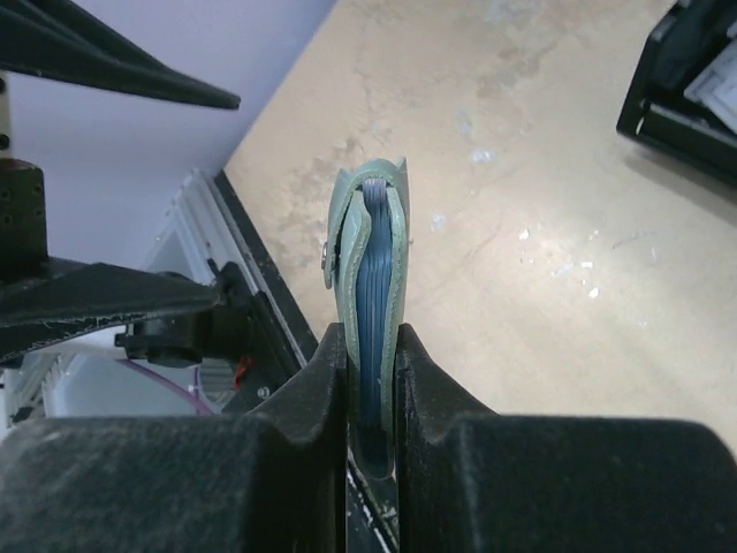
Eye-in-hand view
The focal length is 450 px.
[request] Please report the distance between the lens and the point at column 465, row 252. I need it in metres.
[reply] 0.397 metres, roughly.
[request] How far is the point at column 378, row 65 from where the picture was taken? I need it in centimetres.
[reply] 50.3 centimetres, roughly.
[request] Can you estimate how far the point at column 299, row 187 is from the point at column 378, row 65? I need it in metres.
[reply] Just about 0.165 metres.
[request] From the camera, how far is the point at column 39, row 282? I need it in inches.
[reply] About 6.0 inches from the camera.
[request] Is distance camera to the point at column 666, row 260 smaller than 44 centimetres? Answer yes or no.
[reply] Yes.
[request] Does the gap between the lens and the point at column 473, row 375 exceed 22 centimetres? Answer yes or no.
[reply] Yes.
